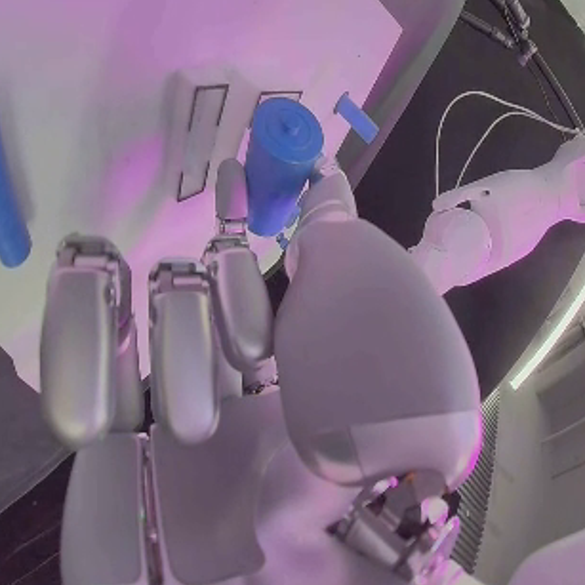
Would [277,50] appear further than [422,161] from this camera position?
No

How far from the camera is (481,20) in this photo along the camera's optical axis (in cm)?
37.7

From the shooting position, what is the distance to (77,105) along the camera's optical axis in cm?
5.8

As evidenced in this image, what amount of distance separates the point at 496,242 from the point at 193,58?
385 millimetres

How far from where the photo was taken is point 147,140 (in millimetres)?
93

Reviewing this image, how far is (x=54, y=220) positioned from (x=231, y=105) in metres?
0.091

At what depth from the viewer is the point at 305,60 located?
0.136 metres

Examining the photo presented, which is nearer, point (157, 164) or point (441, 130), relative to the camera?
point (157, 164)

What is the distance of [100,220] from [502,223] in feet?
1.393

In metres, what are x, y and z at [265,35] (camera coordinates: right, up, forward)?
(-0.013, 0.101, 0.100)

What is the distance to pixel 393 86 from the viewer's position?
33.9 cm

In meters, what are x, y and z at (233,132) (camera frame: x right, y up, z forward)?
(-0.031, 0.066, 0.120)

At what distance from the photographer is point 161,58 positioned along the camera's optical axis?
71 mm

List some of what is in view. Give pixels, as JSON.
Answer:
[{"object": "short blue cylinder", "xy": [284, 161]}]

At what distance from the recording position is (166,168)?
0.114 meters

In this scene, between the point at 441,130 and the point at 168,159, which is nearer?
the point at 168,159

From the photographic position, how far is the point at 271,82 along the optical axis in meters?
0.128

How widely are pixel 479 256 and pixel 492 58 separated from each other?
497 millimetres
